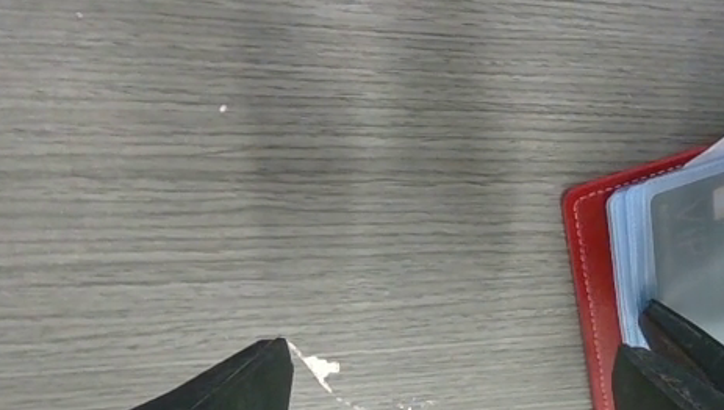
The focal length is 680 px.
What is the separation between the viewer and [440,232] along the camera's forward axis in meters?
0.201

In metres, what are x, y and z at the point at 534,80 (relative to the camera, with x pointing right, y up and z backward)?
(0.049, 0.035, -0.190)

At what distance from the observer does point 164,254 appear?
0.193m

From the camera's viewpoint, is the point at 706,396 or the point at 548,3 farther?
the point at 548,3

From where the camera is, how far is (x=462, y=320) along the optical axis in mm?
212

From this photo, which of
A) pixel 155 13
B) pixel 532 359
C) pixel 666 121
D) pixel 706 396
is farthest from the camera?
pixel 532 359

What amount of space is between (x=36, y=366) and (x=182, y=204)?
2.48 inches

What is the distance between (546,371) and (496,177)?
2.90 inches

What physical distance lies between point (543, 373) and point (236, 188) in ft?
0.387

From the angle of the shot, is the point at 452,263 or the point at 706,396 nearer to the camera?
the point at 706,396

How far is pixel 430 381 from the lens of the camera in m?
0.217

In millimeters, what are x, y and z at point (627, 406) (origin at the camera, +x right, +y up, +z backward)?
(53, -40, -127)

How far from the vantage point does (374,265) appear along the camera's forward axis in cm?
20.2

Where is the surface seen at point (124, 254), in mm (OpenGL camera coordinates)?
(-63, -14, -191)

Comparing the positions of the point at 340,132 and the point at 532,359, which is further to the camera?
the point at 532,359

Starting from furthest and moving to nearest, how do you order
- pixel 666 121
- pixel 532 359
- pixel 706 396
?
1. pixel 532 359
2. pixel 666 121
3. pixel 706 396

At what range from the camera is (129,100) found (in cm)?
17.9

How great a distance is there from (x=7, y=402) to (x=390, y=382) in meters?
0.109

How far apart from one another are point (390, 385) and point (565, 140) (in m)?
0.095

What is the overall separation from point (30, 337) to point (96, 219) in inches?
1.55

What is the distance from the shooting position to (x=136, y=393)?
8.07 inches

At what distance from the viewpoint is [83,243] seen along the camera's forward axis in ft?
0.620

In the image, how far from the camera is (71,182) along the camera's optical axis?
18.4 centimetres
